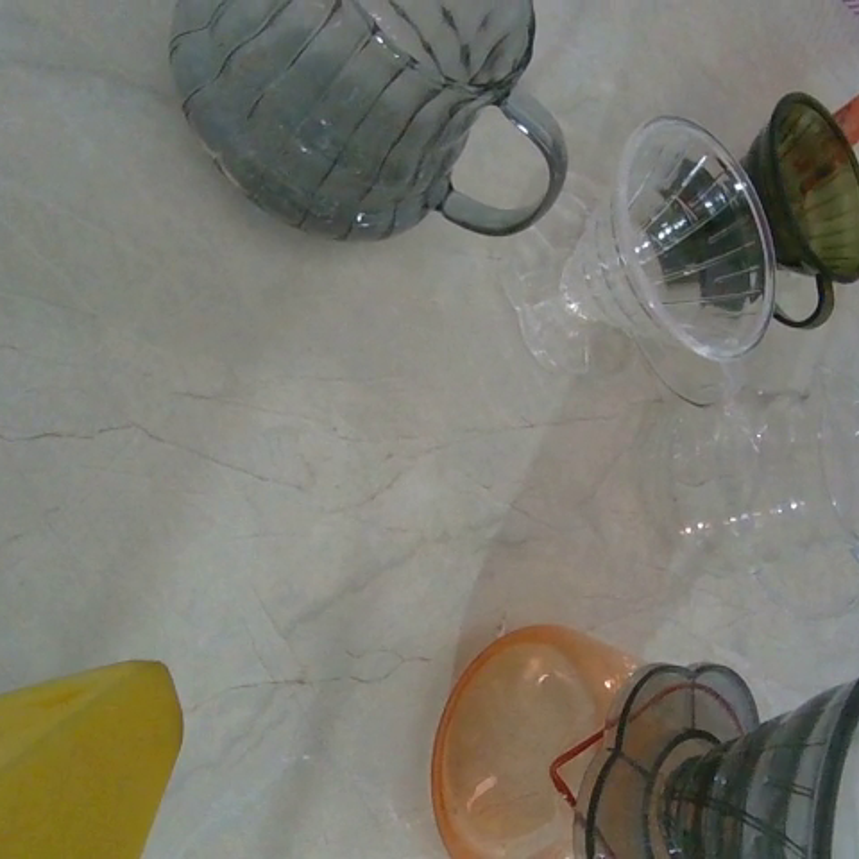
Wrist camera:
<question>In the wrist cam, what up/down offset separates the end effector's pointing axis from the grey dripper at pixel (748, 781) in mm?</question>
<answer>89 mm down</answer>
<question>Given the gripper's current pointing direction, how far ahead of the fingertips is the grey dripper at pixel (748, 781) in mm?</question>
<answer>Roughly 56 mm</answer>
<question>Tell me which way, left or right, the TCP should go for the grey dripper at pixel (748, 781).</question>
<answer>Right</answer>
